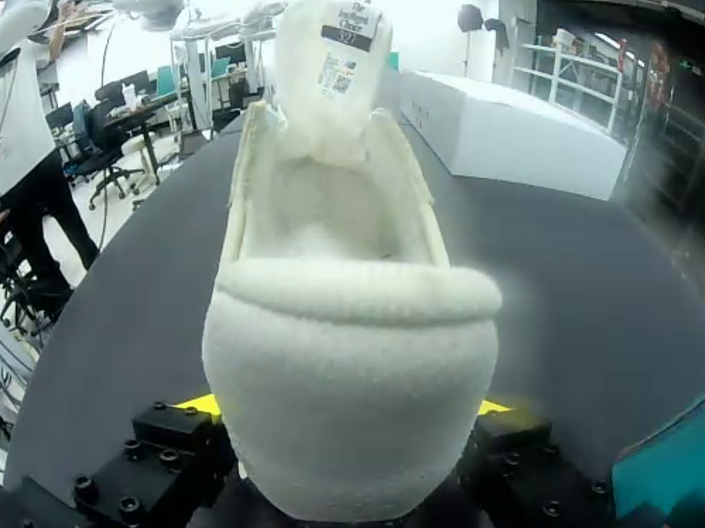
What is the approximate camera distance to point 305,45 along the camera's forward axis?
0.132 m

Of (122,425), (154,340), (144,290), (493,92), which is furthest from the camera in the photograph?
(493,92)

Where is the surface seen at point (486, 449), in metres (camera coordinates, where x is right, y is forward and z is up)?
(0.035, 0.060, -0.047)

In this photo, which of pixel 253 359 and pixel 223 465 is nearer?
pixel 253 359

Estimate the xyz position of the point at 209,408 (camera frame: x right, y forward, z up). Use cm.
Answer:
(-4.5, 7.8, -4.5)

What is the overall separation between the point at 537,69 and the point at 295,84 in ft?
16.877

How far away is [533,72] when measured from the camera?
10.184 feet

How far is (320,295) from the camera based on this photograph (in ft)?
0.163

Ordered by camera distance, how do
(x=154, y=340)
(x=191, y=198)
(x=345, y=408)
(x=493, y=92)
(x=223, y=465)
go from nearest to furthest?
(x=345, y=408) → (x=223, y=465) → (x=154, y=340) → (x=191, y=198) → (x=493, y=92)

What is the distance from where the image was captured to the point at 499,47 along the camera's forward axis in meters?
3.232

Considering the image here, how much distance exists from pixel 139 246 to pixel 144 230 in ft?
0.090

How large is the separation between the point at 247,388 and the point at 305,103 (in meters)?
0.142

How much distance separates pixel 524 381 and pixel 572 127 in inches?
13.12

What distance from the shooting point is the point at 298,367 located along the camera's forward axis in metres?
0.048

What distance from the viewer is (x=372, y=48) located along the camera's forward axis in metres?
0.126

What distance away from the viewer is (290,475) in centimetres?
5.8

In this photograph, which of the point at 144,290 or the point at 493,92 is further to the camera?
the point at 493,92

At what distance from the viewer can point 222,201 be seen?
0.288 m

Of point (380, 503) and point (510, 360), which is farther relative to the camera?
point (510, 360)

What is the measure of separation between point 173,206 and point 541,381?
368 mm

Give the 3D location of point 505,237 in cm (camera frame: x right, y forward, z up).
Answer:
(13.5, 24.0, 2.5)

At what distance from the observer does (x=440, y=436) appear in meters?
0.055

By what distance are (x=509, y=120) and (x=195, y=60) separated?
213.3 cm
